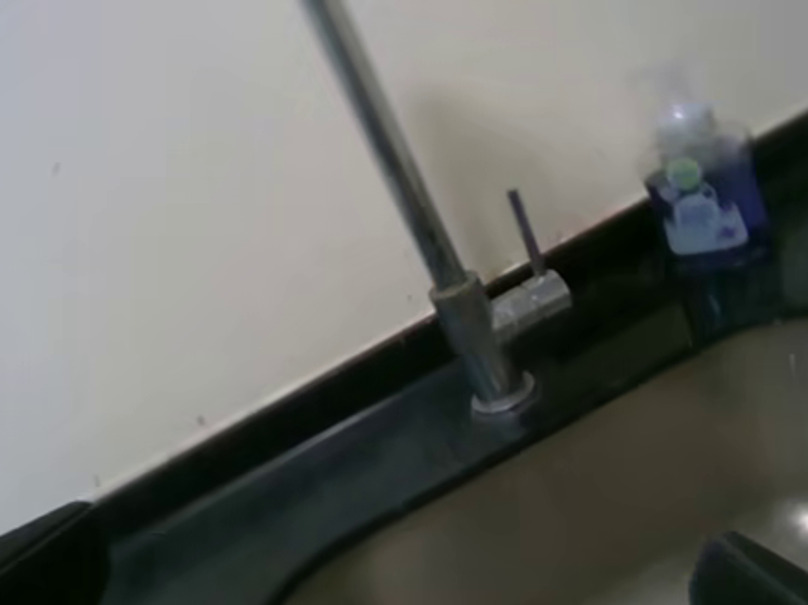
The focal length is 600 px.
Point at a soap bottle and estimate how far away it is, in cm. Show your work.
Location: (700, 166)
Edge pixels: (678, 76), (721, 268)
Size in pixels = sqrt((721 - 678)**2 + (268 - 76)**2) = 197 px
Actual size ~ 11.7 cm
Distance from the camera = focal length * actual size / size in pixels = 600 * 11.7 / 197 = 35.6 cm
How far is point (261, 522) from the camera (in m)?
0.393
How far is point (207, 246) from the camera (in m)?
0.411
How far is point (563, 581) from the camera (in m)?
0.261
